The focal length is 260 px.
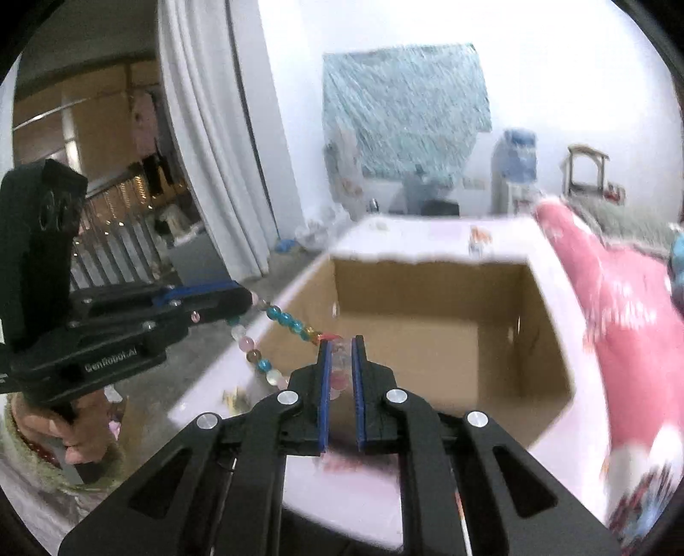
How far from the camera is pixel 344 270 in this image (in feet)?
1.339

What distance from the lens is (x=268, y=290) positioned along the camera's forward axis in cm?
148.3

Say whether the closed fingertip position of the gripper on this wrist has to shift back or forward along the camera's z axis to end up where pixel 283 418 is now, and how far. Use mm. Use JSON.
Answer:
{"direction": "back", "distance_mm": 59}

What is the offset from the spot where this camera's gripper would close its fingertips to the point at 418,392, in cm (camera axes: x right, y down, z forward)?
(9.8, 9.9, 16.5)

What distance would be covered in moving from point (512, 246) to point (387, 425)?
2.038ft

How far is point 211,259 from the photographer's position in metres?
1.462

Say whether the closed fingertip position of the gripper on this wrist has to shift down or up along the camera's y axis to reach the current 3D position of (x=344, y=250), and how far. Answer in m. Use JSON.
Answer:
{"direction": "up", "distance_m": 0.118}

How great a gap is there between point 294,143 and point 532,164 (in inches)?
66.42

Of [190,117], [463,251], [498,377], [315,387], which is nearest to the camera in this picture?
[315,387]

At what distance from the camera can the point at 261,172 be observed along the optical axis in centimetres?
180.4

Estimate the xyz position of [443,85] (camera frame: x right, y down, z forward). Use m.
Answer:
(0.763, -1.441, 1.408)

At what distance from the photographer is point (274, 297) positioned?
4.644ft

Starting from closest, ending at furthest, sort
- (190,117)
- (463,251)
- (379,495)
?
(379,495) < (463,251) < (190,117)

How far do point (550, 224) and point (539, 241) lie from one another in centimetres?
11.3

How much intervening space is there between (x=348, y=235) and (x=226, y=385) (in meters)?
0.520

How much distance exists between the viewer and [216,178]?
1268mm

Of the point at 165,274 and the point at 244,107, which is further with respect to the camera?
the point at 165,274

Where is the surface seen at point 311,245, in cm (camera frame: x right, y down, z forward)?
(-18.2, -25.2, 176.4)

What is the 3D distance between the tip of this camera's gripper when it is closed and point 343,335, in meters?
0.283

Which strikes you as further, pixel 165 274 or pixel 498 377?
pixel 165 274

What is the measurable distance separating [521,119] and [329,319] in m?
2.042

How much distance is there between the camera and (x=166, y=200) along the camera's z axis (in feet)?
6.182

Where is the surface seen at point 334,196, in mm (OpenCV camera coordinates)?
(-40, -738, 2154)

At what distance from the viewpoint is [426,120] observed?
5.350 feet

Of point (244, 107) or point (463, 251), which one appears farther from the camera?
point (244, 107)

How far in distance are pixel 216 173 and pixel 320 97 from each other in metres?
1.194

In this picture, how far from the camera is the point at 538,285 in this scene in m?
0.243
